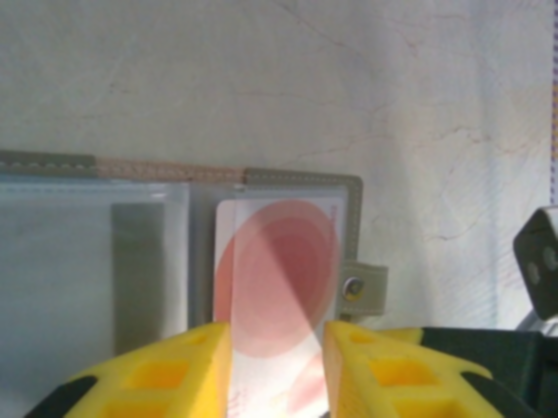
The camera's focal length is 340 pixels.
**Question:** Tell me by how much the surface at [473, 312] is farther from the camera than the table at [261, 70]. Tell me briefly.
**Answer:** 12.6 cm behind.

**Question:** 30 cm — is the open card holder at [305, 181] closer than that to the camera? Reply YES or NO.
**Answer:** YES

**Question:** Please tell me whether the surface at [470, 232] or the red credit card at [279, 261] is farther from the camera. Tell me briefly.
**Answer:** Looks like the surface at [470, 232].

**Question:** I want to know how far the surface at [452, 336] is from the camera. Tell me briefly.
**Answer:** Its depth is about 11.5 cm.

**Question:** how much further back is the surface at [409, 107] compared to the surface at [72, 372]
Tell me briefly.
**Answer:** About 8.9 cm further away.

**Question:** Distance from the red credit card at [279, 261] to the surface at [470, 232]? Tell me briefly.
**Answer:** It's about 17.8 cm.

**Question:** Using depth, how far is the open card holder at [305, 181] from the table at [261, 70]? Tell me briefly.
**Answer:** Looks like 4.4 cm.

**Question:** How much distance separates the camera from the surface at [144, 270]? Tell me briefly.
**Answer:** 9.7 cm or so.

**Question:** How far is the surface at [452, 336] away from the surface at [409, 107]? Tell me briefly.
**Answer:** It comes to 11.5 cm.

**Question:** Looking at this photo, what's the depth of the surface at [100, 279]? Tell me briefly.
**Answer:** That's 9.0 cm.

